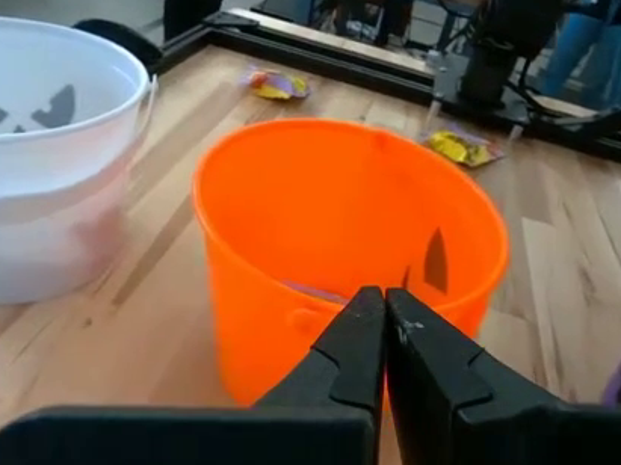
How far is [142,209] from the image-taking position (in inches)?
14.59

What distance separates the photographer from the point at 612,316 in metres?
0.367

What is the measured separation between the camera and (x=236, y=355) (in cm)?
22.4

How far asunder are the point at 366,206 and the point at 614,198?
0.376 meters

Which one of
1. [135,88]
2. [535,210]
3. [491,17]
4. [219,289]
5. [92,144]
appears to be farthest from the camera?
[491,17]

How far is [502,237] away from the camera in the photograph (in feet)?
0.719

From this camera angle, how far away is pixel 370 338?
3.02 inches

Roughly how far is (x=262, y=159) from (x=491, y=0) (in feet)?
1.406

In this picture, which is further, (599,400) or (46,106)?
(46,106)

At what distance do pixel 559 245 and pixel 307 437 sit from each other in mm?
458

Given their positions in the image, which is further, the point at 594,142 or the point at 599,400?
the point at 594,142

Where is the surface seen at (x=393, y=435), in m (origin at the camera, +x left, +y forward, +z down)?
(-0.045, 0.261, 0.109)

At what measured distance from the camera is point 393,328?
0.282 feet

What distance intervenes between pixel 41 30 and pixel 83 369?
207 millimetres

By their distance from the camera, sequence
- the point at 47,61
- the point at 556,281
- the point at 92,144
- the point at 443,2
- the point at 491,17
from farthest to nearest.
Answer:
the point at 443,2, the point at 491,17, the point at 556,281, the point at 47,61, the point at 92,144

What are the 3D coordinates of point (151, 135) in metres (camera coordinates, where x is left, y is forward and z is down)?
(0.143, 0.454, -0.089)

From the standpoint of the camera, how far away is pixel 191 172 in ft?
1.372

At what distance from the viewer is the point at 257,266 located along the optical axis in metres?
0.304

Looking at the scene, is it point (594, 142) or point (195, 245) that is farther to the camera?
point (594, 142)

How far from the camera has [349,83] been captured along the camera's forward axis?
2.087ft

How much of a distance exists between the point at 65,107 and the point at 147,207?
0.086 metres

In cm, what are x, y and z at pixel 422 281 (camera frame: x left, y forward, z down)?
(-6.6, 28.5, 2.9)

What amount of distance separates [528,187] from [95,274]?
16.41 inches
